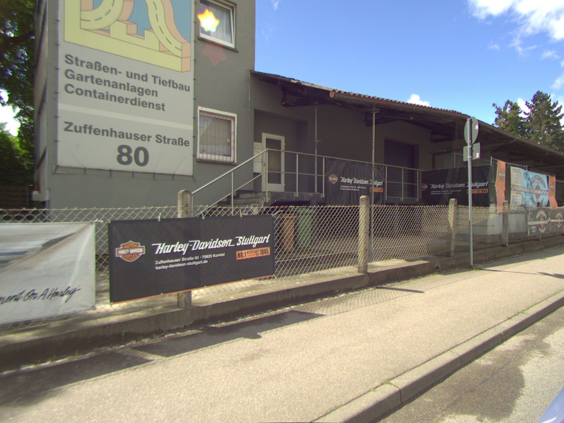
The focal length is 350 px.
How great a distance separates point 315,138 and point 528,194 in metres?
9.27

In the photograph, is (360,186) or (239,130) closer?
(239,130)

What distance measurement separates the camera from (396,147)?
1553 cm

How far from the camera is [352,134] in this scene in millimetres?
13288

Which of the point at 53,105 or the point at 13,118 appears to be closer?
the point at 53,105

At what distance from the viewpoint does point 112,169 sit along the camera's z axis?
8355 mm

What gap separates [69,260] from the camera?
3.32 meters

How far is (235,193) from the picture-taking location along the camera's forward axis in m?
10.3

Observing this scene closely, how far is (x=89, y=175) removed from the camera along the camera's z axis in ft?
26.5

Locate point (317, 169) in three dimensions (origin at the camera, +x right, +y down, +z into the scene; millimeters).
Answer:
(1230, -1411, 12154)

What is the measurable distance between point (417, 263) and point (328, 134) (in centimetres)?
693

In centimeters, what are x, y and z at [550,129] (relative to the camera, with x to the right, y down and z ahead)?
(4785, -1404, 5996)

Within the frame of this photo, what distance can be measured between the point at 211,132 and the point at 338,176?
3.92 metres

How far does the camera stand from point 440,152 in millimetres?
17065

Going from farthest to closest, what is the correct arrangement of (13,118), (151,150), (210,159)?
(13,118)
(210,159)
(151,150)

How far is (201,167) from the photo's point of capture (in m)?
9.66

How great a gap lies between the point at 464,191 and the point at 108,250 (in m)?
11.7

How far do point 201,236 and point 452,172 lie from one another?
10.8 m

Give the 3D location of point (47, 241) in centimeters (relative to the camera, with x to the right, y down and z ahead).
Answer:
(-206, 26, 319)

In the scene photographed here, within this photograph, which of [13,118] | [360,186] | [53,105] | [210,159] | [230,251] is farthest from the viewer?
[13,118]

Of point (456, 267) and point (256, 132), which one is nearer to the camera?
point (456, 267)

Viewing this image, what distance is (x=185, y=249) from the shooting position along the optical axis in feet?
13.1

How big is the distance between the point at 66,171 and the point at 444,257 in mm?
8345
